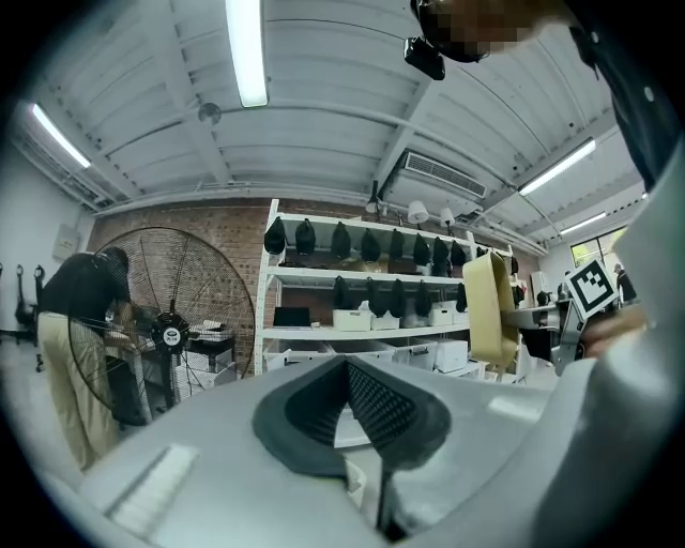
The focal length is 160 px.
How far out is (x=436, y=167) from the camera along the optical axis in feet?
4.62

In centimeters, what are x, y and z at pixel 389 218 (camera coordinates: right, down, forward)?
(60.6, -75.5, 205.3)

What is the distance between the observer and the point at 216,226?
1.65m

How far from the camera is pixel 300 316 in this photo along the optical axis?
128.0 cm

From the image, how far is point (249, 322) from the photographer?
4.982 ft

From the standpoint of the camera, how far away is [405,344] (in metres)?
1.42

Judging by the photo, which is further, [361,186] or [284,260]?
[361,186]

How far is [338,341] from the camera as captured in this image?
142.9 centimetres

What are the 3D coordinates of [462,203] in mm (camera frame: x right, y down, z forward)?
(1604, -963, 1783)

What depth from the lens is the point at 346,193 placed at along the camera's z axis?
185.7 centimetres

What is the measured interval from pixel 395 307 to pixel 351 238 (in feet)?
2.23

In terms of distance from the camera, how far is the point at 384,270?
4.270ft

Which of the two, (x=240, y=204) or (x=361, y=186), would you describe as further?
(x=361, y=186)

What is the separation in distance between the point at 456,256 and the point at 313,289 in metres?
1.46

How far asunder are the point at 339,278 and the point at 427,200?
65.80 inches

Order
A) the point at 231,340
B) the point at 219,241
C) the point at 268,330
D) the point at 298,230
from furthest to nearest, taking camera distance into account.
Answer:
1. the point at 219,241
2. the point at 231,340
3. the point at 298,230
4. the point at 268,330

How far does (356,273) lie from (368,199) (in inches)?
47.74

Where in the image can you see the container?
(487, 309)
